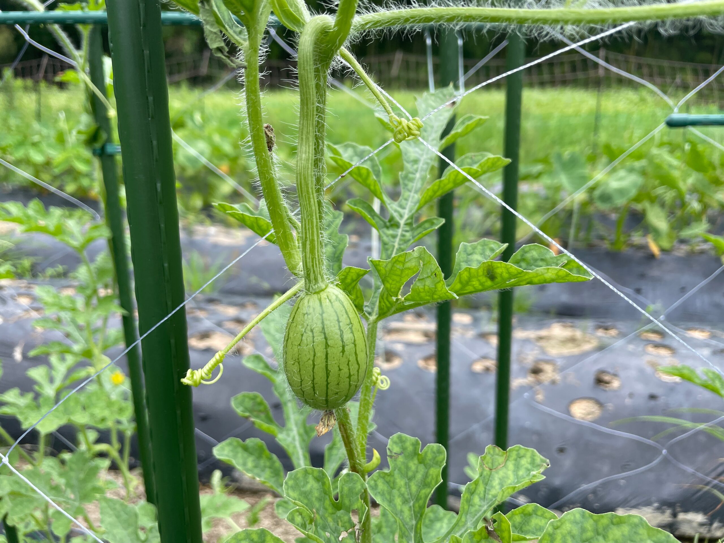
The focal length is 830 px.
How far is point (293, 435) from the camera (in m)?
0.554
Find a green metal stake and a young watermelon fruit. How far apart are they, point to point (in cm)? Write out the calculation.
Green metal stake: at (446, 271), depth ~ 68.6 cm
Young watermelon fruit: at (325, 349), depth ~ 35.5 cm
Gap in the image plane ~ 9.2 cm
Depth gap = 68.6 - 35.5 = 33.1 cm
Total distance = sqrt(gap in the image plane**2 + depth gap**2) = sqrt(9.2**2 + 33.1**2) = 34.4 cm
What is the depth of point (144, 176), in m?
0.397
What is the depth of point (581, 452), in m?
0.920
